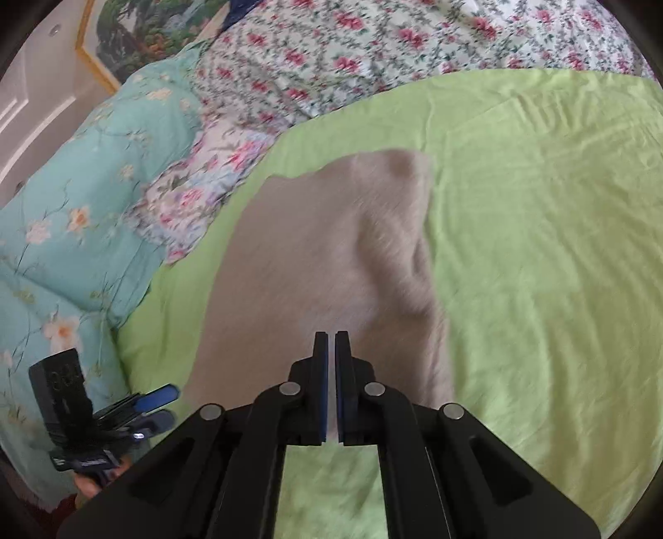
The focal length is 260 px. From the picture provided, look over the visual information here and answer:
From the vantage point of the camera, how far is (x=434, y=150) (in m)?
0.273

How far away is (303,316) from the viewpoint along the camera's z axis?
176 mm

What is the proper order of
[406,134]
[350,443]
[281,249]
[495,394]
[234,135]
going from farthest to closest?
[234,135] > [406,134] > [281,249] > [495,394] > [350,443]

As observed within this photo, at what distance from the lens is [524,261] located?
0.154 meters

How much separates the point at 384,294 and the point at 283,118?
60.1 cm

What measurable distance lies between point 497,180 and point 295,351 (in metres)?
0.248

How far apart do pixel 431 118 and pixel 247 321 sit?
355 mm

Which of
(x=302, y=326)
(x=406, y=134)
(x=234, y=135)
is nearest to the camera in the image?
(x=302, y=326)

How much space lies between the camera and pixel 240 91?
20.28 inches

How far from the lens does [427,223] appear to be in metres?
0.221

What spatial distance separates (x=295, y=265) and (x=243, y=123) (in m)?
0.599

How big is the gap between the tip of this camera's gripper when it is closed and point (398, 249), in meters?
0.079

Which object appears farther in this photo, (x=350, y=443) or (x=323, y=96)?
(x=323, y=96)

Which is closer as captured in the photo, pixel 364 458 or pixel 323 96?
pixel 364 458

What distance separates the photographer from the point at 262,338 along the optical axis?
0.185m

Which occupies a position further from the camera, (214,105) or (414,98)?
(214,105)

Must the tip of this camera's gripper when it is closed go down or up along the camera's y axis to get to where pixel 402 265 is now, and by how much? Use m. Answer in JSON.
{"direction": "up", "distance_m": 0.042}

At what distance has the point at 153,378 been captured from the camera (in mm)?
329

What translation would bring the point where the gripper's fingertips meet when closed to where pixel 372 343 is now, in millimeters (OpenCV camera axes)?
(25, 5, 17)

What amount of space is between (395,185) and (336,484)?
0.237 metres

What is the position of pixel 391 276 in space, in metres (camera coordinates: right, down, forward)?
(0.040, 0.002, 0.158)

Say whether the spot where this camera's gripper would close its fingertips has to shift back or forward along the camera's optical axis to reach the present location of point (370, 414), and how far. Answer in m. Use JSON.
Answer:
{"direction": "back", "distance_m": 0.059}

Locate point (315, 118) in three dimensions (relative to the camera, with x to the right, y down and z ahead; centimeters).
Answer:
(-3.1, -35.7, 51.0)

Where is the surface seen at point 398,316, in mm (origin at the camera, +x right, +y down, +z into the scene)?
(42, 26, 148)

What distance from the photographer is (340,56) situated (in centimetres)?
36.3

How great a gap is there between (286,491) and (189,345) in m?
0.257

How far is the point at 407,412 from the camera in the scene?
0.211 ft
